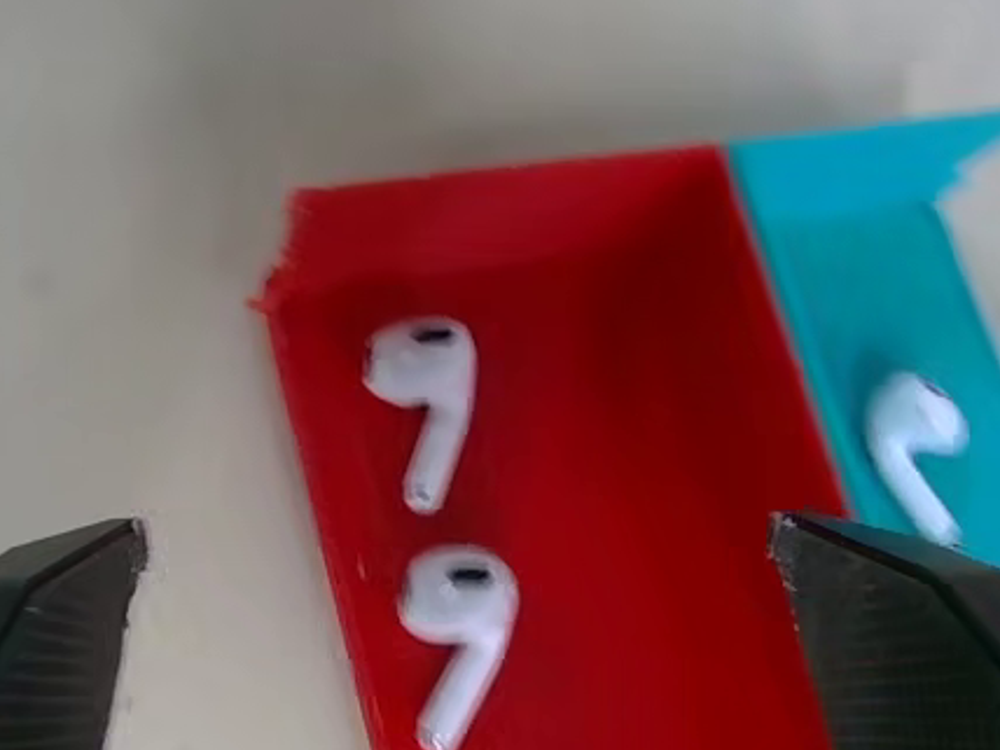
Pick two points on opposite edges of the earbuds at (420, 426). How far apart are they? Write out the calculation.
True span ≈ 3.7 cm
Opposite edges: (420, 318), (420, 512)
Span in the image = 512 − 318 = 194 px
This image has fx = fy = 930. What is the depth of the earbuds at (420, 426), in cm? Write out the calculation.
Distance from the camera = focal length × true span / span in the image = 930 × 3.7 / 194 = 17.7 cm
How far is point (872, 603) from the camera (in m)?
0.08
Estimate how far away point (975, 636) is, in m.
0.07
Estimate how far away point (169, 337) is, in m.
0.17
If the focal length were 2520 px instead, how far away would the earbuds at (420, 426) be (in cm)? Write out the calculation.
Distance from the camera = focal length × true span / span in the image = 2520 × 3.7 / 194 = 48.1 cm
